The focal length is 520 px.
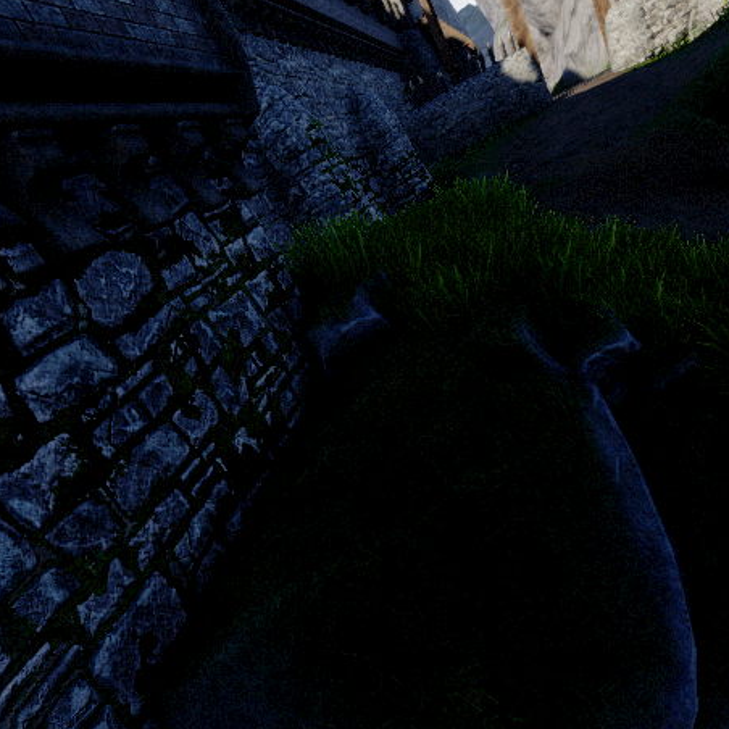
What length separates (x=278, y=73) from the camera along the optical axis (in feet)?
54.0

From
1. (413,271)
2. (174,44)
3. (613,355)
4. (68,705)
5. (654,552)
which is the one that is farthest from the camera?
(413,271)

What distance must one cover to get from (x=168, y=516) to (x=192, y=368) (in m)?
1.40

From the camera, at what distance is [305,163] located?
13.9 meters

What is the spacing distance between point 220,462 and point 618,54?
3043cm

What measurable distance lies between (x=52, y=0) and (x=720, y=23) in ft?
82.5

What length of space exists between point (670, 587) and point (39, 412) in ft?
14.1

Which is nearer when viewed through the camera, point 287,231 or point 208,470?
point 208,470

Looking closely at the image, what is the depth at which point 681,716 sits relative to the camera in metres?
2.74

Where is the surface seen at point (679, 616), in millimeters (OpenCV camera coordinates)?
(1974, 1579, 3101)

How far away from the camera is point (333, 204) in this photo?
14163 millimetres

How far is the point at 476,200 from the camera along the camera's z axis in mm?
9709

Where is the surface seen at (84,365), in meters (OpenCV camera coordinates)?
(-2.06, 0.01, 3.90)

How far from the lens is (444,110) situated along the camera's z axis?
2911 centimetres

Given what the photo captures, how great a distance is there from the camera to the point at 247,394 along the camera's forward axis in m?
5.43

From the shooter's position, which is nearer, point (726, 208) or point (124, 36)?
point (124, 36)

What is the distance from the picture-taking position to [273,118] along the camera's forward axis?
45.2 ft

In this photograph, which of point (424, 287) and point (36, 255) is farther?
point (424, 287)

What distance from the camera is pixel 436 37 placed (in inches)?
1119

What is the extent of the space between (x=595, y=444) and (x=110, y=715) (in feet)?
12.7

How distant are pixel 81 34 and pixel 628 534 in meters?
5.70

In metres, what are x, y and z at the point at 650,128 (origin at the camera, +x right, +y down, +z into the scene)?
(8.16, -6.69, 14.62)

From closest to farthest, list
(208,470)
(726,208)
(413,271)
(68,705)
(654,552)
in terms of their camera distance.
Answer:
(68,705)
(654,552)
(208,470)
(413,271)
(726,208)
